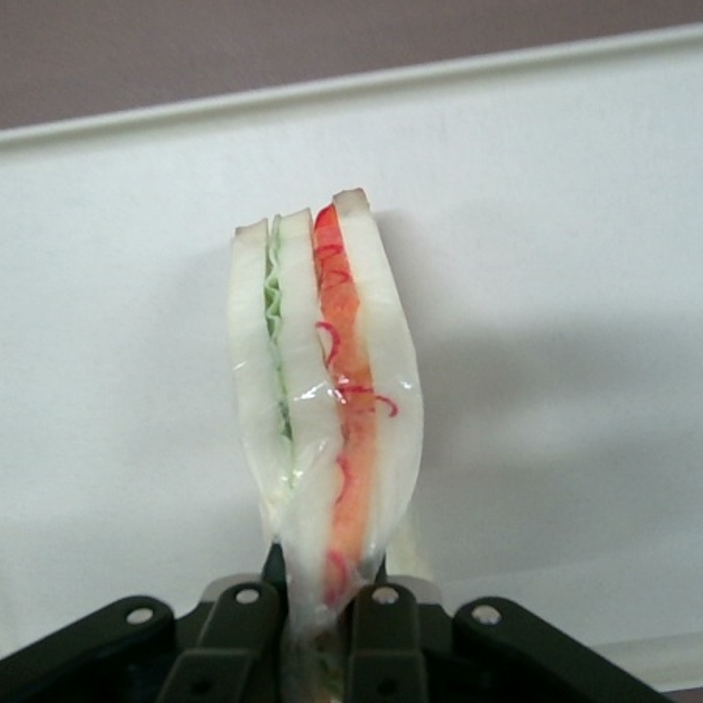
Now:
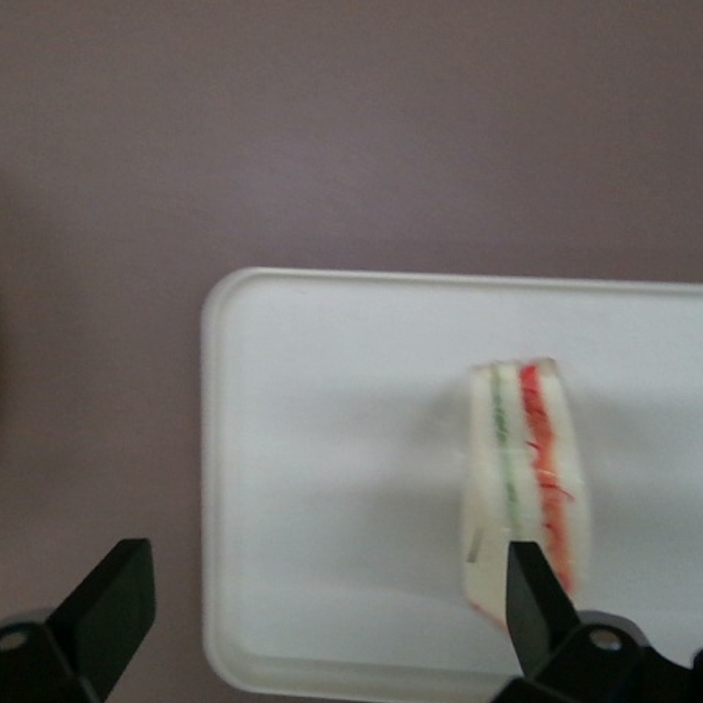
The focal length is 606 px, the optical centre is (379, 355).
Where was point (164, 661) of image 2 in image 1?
out of view
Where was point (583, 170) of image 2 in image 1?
out of view
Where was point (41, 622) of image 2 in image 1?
on the gripper
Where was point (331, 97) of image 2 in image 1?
out of view
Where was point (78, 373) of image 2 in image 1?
out of view
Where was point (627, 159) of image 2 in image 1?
out of view
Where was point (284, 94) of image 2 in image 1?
out of view
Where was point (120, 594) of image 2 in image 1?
on the gripper
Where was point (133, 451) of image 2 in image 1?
out of view
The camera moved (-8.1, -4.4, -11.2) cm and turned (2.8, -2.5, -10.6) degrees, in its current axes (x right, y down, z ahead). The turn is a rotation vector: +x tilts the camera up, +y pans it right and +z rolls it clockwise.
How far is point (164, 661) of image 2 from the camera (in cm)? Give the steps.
Same point in image 1: out of view, so can't triangulate
Depth ≈ 39.3 cm
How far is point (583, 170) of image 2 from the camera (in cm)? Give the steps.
Same point in image 1: out of view, so can't triangulate
Depth ≈ 33.7 cm
